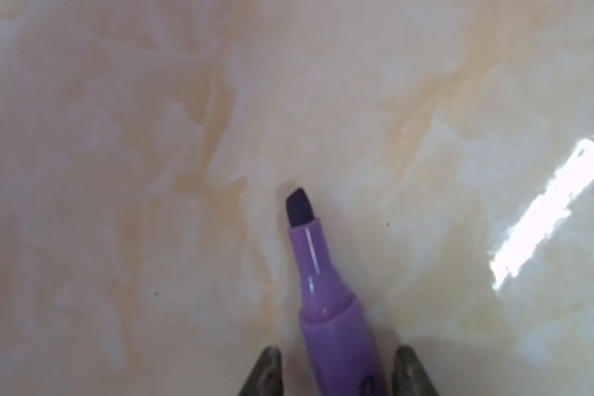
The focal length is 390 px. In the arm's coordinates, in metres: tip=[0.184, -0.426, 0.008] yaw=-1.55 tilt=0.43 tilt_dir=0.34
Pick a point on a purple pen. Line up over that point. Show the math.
Purple pen: at (337, 379)
Spot straight below the gripper: (330, 373)
Gap right in the picture ≈ 0.002 m
Gap up in the picture ≈ 0.002 m
Picture right, in the arm's axes = (cos(yaw), sin(yaw)) = (cos(-1.55), sin(-1.55)) = (0.021, -1.000)
Picture up, in the arm's axes = (-sin(yaw), cos(yaw)) = (1.000, 0.021)
Move = gap right × picture right + gap up × picture up = 0.002 × (0.021, -1.000) + 0.002 × (1.000, 0.021) = (0.002, -0.002) m
Goal = tip + move = (0.184, -0.426) + (0.002, -0.002) = (0.186, -0.428) m
Length of the move = √(0.002² + (-0.002)²) = 0.003 m
Lined up already (within 0.02 m)? 0.003 < 0.02, so yes
